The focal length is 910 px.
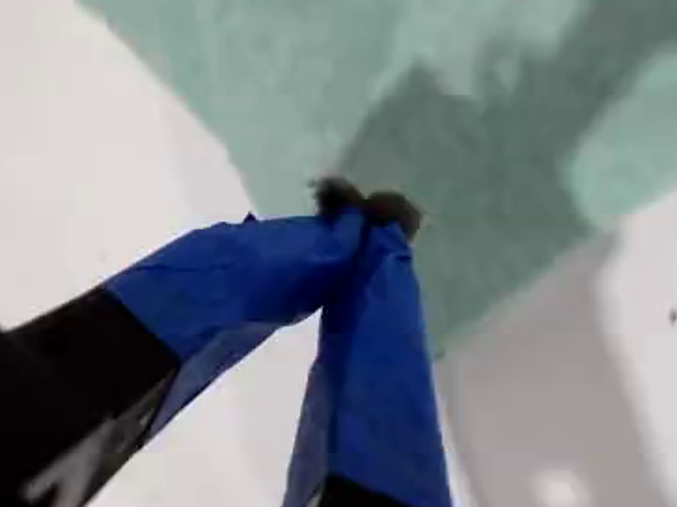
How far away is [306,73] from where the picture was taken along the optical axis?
10.76 inches

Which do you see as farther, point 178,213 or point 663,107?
point 178,213

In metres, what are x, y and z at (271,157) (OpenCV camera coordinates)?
(-0.021, -0.030, 0.284)

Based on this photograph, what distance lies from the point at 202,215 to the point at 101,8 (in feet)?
0.260

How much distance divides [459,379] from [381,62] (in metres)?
0.094

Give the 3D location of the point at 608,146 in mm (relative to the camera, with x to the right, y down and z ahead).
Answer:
(68, -27, 231)

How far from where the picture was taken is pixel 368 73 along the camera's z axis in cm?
26.3

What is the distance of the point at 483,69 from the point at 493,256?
5.0cm

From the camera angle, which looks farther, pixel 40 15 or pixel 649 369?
pixel 40 15

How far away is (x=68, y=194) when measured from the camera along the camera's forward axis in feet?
1.097

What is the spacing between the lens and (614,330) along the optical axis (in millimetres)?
239

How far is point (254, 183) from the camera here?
28.9 centimetres

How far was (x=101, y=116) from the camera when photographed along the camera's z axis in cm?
32.1

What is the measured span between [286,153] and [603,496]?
0.135 meters

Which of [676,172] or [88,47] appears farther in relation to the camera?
[88,47]

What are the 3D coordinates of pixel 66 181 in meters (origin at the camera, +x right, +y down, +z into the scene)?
(-0.099, -0.026, 0.334)

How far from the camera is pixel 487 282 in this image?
25.3 cm

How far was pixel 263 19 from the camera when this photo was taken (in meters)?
0.278

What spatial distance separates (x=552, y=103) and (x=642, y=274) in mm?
50

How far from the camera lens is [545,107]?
238mm

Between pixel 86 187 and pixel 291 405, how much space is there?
0.110 metres
